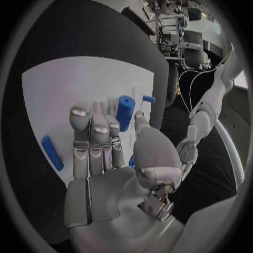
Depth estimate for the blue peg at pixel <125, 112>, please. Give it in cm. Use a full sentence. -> Relative to the camera, the blue peg at pixel <125, 112> sits at a depth of 13.5 cm.
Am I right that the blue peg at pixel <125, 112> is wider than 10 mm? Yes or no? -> yes
